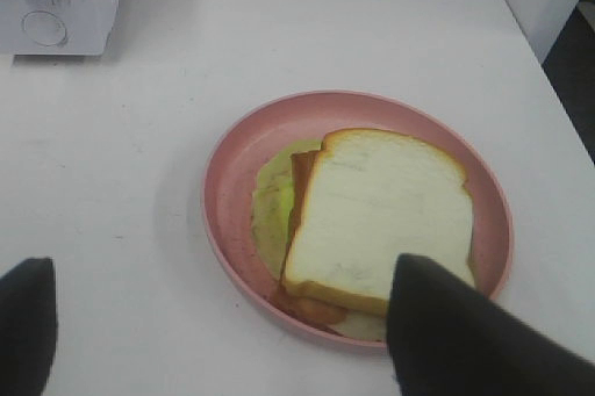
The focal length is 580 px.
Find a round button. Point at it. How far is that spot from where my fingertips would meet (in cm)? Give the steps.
Where the fingertips would meet: pixel (224, 298), depth: about 12.0 cm
Round button: pixel (43, 27), depth: about 49.0 cm
Ahead = object depth - fingertip depth = 49.0 - 12.0 = 37.0 cm
Right of the fingertips: about -15.1 cm
Down from the fingertips: about -13.2 cm
Distance = sqrt(ahead^2 + right^2 + down^2) = sqrt(37.0^2 + (-15.1)^2 + (-13.2)^2) = 42.1 cm
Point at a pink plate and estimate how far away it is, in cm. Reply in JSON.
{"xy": [305, 116], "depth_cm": 46.6}
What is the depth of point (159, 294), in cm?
38.2
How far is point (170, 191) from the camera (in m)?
0.437
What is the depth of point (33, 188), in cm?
43.8
